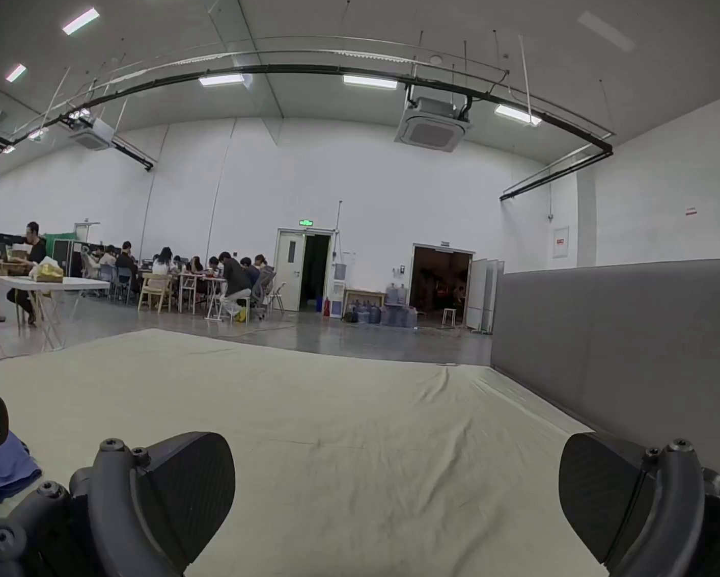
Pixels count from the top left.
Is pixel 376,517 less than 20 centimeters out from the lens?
No
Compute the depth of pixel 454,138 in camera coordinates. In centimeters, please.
395 centimeters
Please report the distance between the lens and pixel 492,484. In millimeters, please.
441 millimeters
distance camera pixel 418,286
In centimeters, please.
767 centimeters
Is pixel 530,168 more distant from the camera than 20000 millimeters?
No
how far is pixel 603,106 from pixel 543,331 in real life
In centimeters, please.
667 centimeters
